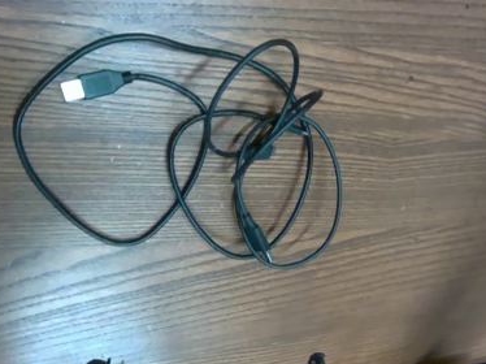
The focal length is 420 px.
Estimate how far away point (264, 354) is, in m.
0.434
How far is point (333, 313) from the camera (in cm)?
44.5
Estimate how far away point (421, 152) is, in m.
0.405
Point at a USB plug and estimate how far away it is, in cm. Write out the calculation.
Position in the image: (95, 85)
Edge pixels: (62, 93), (130, 76)
Apparent span = sqrt((130 - 62)^2 + (93 - 76)^2) = 70 px
Actual span: about 4.7 cm
Distance from the camera = focal length * actual span / apparent span = 420 * 4.7 / 70 = 28.2 cm
